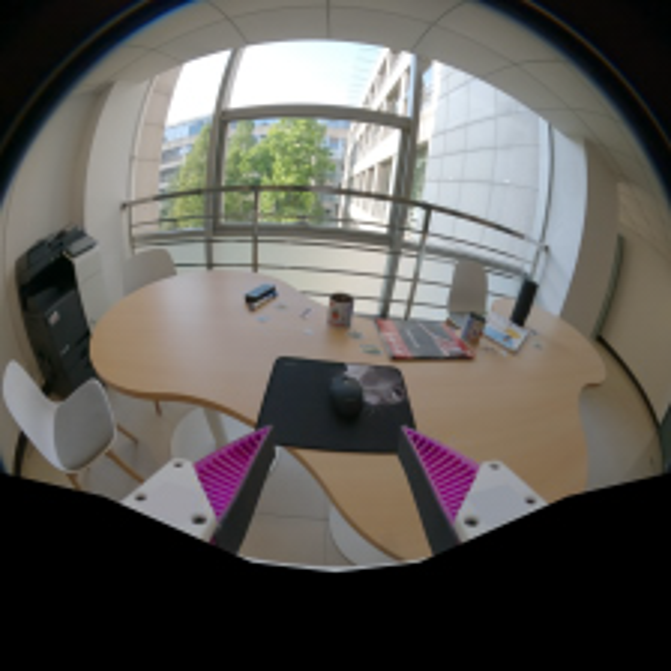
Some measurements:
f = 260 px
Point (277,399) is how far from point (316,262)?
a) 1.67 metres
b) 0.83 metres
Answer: a
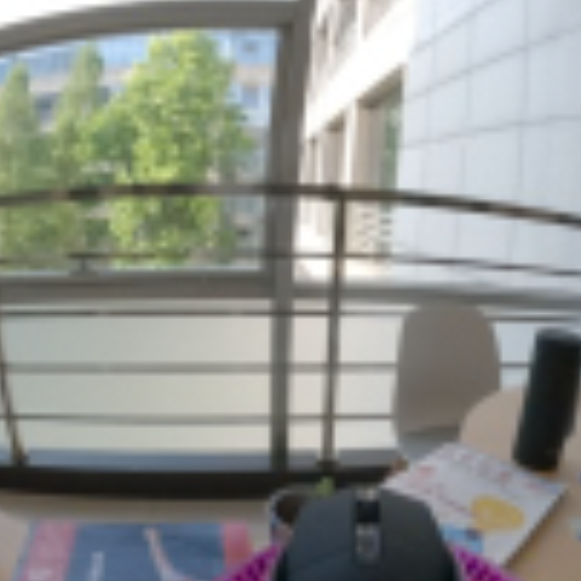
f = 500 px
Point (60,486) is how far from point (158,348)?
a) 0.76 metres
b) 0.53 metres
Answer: a
